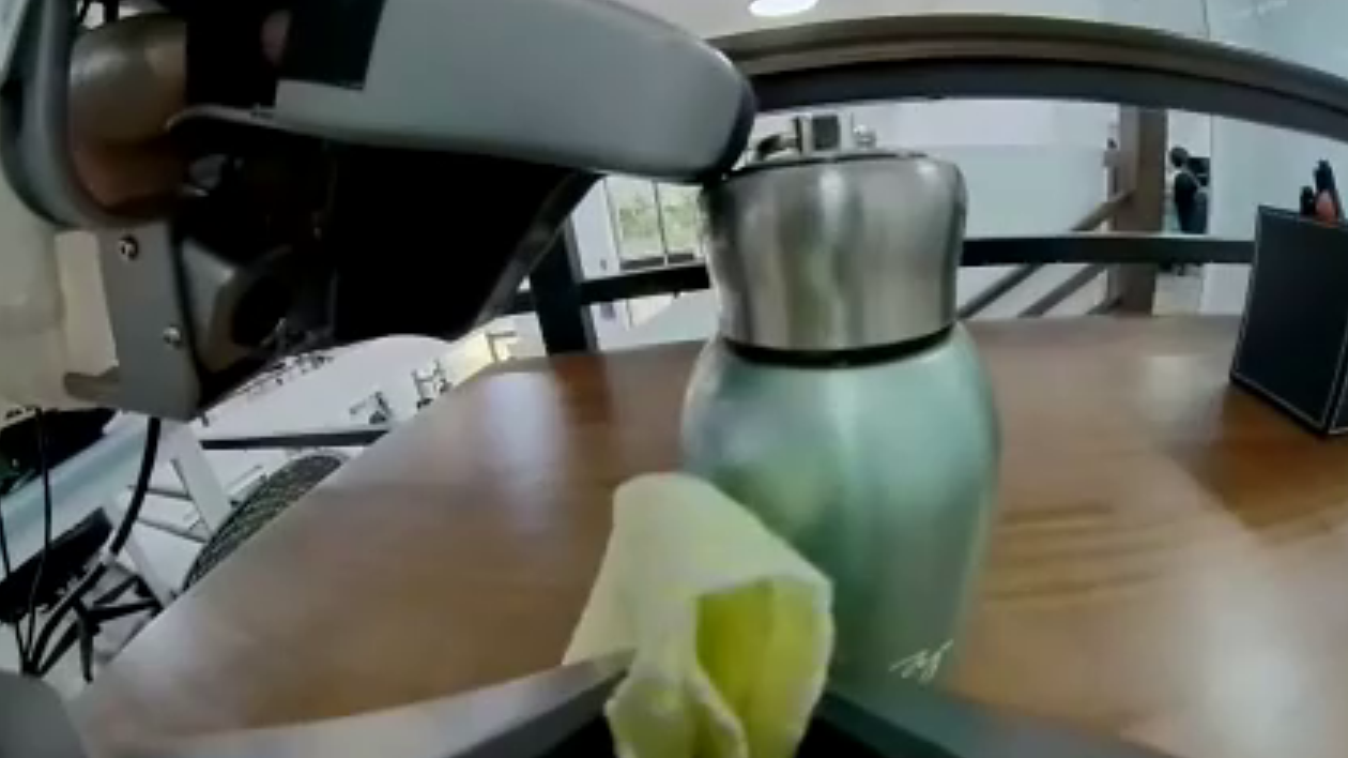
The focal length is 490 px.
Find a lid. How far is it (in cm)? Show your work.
Pixel: (832, 252)
Endpoints: (834, 152), (834, 351)
Size in pixels = 351 − 152 = 199 px
Actual size ≈ 3.3 cm
Depth = focal length × actual size ÷ size in pixels = 490 × 3.3 ÷ 199 = 8.1 cm
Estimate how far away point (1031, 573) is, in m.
0.153
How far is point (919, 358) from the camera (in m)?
0.085
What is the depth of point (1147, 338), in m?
0.322
